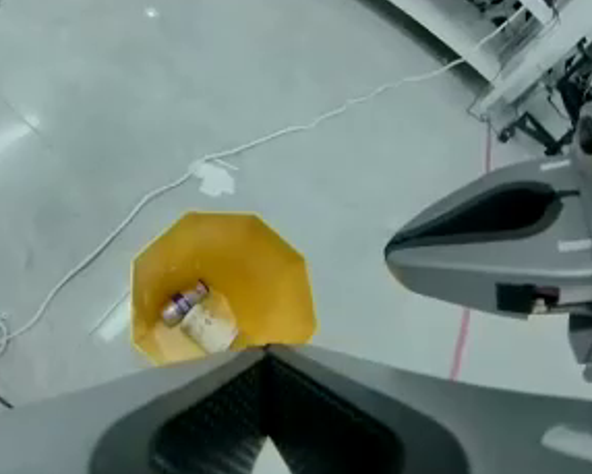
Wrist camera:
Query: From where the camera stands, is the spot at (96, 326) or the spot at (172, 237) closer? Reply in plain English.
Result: the spot at (172, 237)
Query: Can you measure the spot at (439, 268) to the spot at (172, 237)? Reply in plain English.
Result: Straight line: 0.323 m.
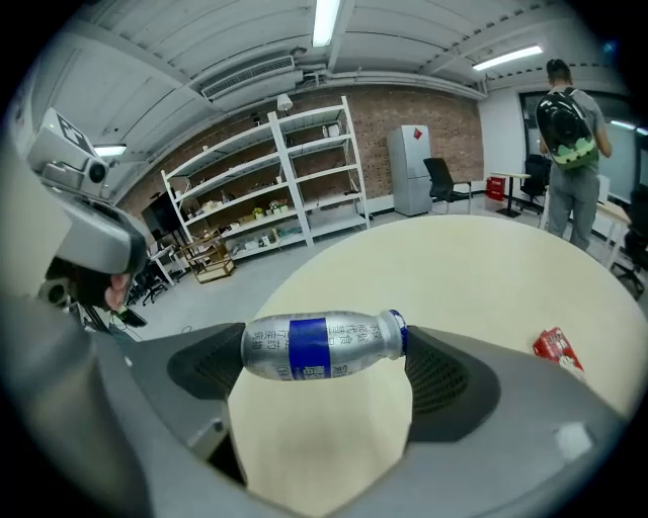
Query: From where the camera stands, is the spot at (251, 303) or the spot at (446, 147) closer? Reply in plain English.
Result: the spot at (251, 303)
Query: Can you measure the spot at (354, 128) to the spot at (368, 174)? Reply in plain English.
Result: Straight line: 0.864 m.
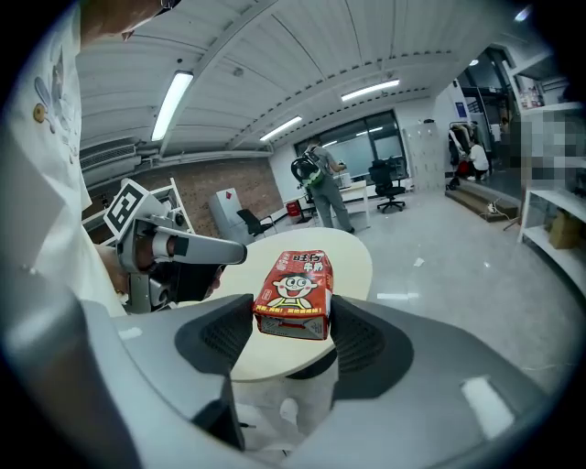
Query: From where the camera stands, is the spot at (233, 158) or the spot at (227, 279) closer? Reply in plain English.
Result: the spot at (227, 279)
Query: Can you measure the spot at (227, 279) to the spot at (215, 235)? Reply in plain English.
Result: Straight line: 3.023 m.
